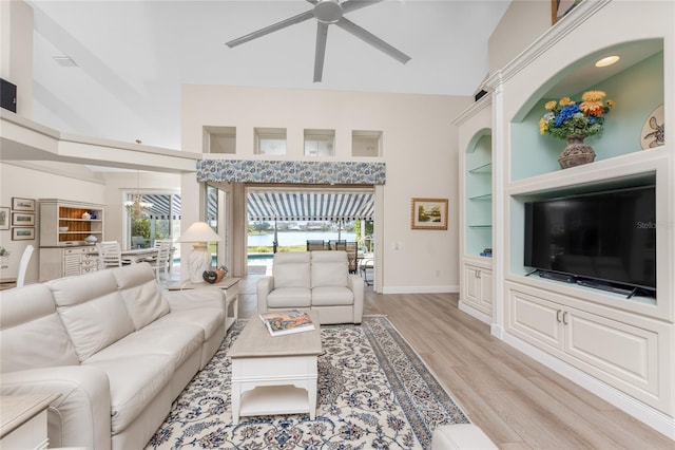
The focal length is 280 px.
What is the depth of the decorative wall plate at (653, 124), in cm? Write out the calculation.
Edge pixels: (658, 106), (658, 146)
True span ≈ 33.1 cm
Span in the image = 146 - 106 = 40 px
Distance = focal length * true span / span in the image = 280 * 33.1 / 40 = 231.7 cm
